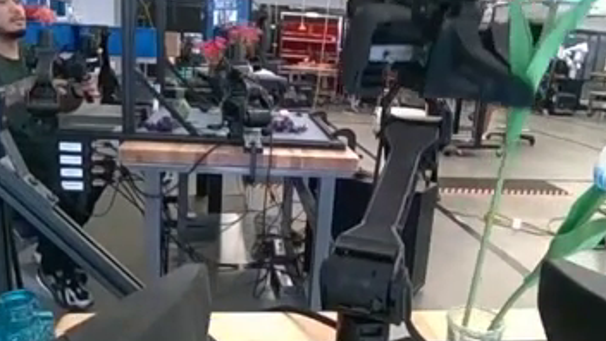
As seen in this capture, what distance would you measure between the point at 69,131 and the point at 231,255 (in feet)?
3.853

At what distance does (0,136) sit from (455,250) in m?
3.205

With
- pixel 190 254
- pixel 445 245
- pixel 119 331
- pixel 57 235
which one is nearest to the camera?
pixel 119 331

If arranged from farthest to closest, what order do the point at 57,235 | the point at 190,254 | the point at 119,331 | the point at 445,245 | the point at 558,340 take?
the point at 445,245 → the point at 190,254 → the point at 57,235 → the point at 558,340 → the point at 119,331

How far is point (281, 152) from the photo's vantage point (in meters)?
1.861

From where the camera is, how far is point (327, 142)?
201.7 cm

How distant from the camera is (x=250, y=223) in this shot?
316.3cm

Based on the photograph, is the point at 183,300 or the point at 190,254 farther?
the point at 190,254

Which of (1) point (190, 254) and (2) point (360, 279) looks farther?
(1) point (190, 254)

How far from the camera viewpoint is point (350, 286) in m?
0.540

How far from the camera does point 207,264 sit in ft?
8.838

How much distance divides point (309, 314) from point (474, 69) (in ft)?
1.388

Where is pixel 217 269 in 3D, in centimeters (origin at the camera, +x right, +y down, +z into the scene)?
(-40.6, 47.5, 265.2)

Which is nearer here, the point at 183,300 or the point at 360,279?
the point at 183,300

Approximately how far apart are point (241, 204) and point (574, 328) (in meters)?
3.281

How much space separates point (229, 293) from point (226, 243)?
0.537 metres

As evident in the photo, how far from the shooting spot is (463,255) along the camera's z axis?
331.2 centimetres

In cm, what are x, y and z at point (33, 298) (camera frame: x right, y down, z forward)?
(-22.8, 10.9, 46.8)

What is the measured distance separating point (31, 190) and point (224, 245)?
2451mm

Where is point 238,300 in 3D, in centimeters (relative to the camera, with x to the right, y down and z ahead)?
(-27.4, 55.4, 235.3)

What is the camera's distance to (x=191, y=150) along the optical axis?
180.3cm

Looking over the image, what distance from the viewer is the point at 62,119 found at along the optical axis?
6.316 feet

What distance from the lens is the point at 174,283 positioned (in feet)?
0.303
